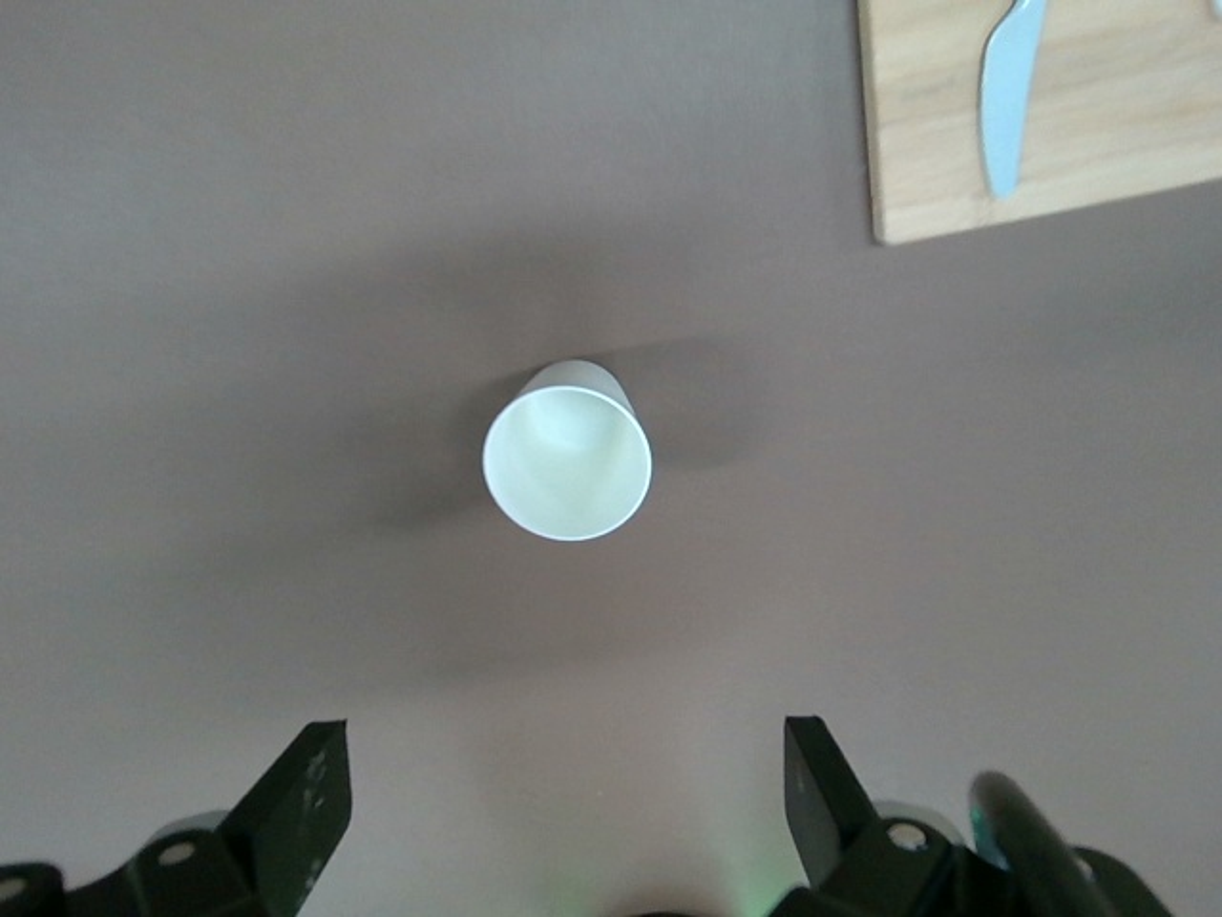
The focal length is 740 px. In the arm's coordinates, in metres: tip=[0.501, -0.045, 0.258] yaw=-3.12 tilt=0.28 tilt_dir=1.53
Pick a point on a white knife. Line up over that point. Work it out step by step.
White knife: at (1012, 46)
Where the gripper would land: (598, 388)
Offset right in the picture ≈ 0.190 m
Offset up in the picture ≈ 0.162 m
Picture right, in the arm's axes = (cos(yaw), sin(yaw)) = (cos(-3.12), sin(-3.12)) = (-1.000, -0.022)
Picture up, in the arm's axes = (-sin(yaw), cos(yaw)) = (0.022, -1.000)
Move = offset right · picture right + offset up · picture up = 0.190 · (-1.000, -0.022) + 0.162 · (0.022, -1.000) = (-0.186, -0.166) m
Goal = tip + move = (0.501, -0.045) + (-0.186, -0.166) = (0.315, -0.211) m
Distance to move = √((-0.186)² + (-0.166)²) = 0.249 m
Already lined up (within 0.02 m)? 0.249 ≥ 0.02, so no
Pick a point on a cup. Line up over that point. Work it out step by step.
Cup: at (566, 447)
Where the gripper would land: (598, 388)
Offset right in the picture ≈ -0.019 m
Offset up in the picture ≈ -0.034 m
Picture right, in the arm's axes = (cos(yaw), sin(yaw)) = (cos(-3.12), sin(-3.12)) = (-1.000, -0.022)
Picture up, in the arm's axes = (-sin(yaw), cos(yaw)) = (0.022, -1.000)
Move = offset right · picture right + offset up · picture up = -0.019 · (-1.000, -0.022) + (-0.034) · (0.022, -1.000) = (0.018, 0.034) m
Goal = tip + move = (0.501, -0.045) + (0.018, 0.034) = (0.519, -0.011) m
Distance to move = √(0.018² + 0.034²) = 0.038 m
Already lined up (within 0.02 m)? 0.038 ≥ 0.02, so no
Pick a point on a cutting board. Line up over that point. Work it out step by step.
Cutting board: at (1127, 90)
Where the gripper would land: (598, 388)
Offset right in the picture ≈ 0.247 m
Offset up in the picture ≈ 0.144 m
Picture right, in the arm's axes = (cos(yaw), sin(yaw)) = (cos(-3.12), sin(-3.12)) = (-1.000, -0.022)
Picture up, in the arm's axes = (-sin(yaw), cos(yaw)) = (0.022, -1.000)
Move = offset right · picture right + offset up · picture up = 0.247 · (-1.000, -0.022) + 0.144 · (0.022, -1.000) = (-0.244, -0.149) m
Goal = tip + move = (0.501, -0.045) + (-0.244, -0.149) = (0.257, -0.194) m
Distance to move = √((-0.244)² + (-0.149)²) = 0.286 m
Already lined up (within 0.02 m)? 0.286 ≥ 0.02, so no
